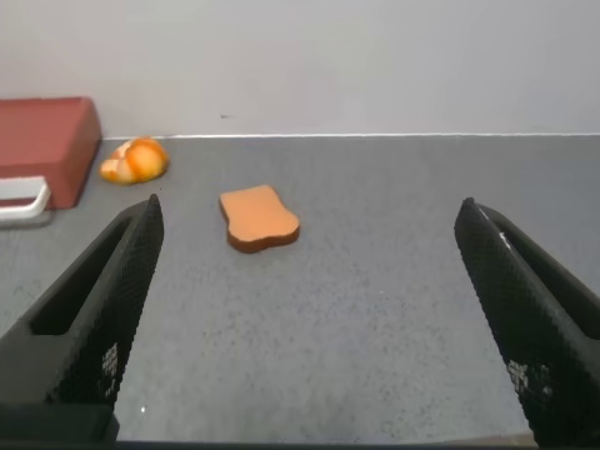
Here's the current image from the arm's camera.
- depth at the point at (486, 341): 44 centimeters
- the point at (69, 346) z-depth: 7 centimeters
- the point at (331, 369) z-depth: 41 centimeters
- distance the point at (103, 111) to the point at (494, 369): 71 centimeters
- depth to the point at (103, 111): 70 centimeters
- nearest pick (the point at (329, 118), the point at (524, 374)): the point at (524, 374)
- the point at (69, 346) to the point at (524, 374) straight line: 9 centimeters
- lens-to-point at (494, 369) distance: 41 centimeters
